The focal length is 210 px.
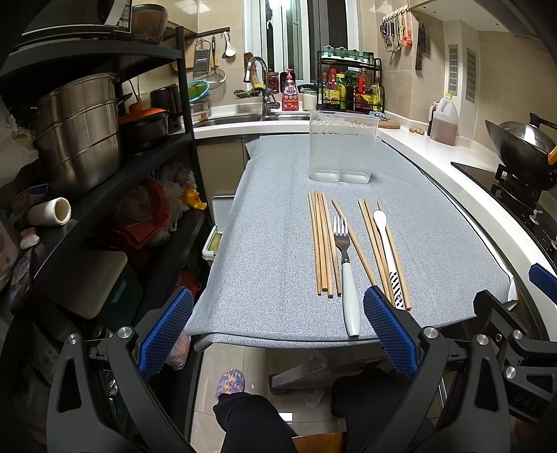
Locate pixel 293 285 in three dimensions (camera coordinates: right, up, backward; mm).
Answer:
(18, -69, -248)

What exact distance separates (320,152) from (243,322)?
37.1cm

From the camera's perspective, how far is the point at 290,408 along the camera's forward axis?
648 millimetres

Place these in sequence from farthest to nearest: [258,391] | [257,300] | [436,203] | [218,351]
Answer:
[218,351], [258,391], [436,203], [257,300]

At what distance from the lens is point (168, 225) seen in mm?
819

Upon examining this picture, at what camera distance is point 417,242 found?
296mm

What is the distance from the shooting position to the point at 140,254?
632 mm

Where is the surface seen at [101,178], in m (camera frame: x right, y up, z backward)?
(-0.475, 0.128, -0.414)

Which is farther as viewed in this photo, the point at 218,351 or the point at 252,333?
the point at 218,351

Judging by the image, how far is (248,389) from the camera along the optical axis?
724 mm

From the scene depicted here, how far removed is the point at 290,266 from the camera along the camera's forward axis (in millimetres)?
271

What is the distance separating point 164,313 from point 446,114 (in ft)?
3.689

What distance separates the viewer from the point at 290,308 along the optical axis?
220 millimetres

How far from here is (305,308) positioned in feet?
0.720

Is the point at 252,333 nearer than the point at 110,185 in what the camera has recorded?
Yes

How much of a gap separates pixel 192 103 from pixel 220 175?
56.2cm

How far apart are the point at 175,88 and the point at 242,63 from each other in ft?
1.862

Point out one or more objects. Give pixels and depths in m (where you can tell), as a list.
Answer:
- white-handled fork (346, 275): 0.245 m
- grey cloth (279, 223): 0.346 m
- clear two-compartment holder (339, 146)
